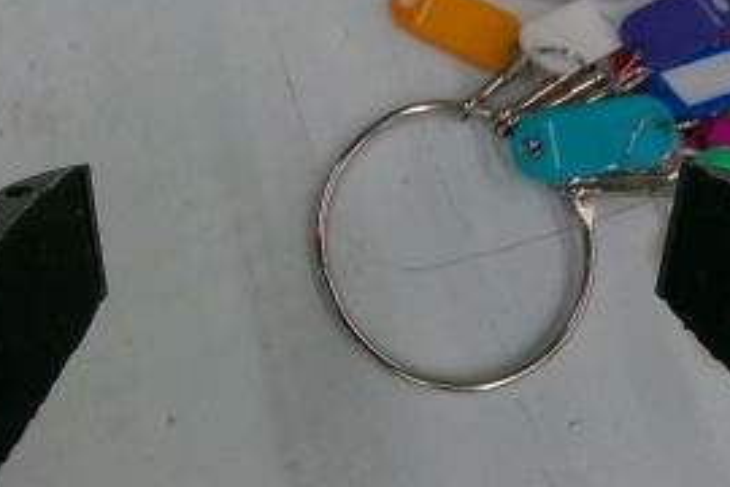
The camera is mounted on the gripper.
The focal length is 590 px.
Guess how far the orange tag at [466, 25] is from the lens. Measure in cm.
about 19.3 centimetres
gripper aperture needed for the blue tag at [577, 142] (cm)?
about 2.1 centimetres
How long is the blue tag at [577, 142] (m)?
about 0.046 metres
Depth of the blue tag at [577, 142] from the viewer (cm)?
about 17.4 centimetres
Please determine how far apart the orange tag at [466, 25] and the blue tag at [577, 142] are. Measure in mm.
about 51 millimetres
